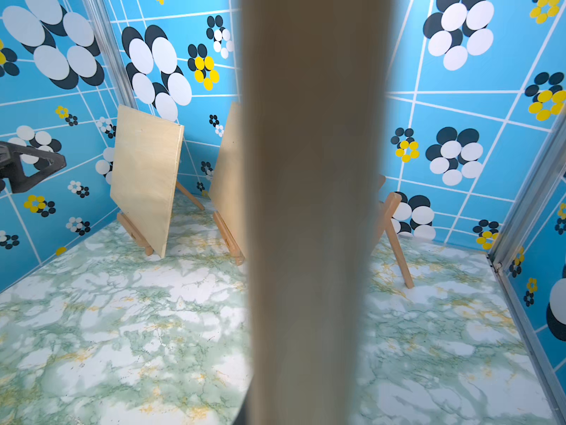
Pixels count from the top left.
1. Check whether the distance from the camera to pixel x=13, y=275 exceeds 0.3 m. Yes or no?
Yes
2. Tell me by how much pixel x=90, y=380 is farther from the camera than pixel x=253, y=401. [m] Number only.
0.333
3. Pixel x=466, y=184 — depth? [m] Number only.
0.595
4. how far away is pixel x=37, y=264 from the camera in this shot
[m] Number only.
0.678
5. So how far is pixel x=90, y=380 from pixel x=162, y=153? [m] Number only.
0.424
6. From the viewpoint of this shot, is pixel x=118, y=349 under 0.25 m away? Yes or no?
No
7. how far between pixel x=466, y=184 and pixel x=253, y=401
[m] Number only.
0.712
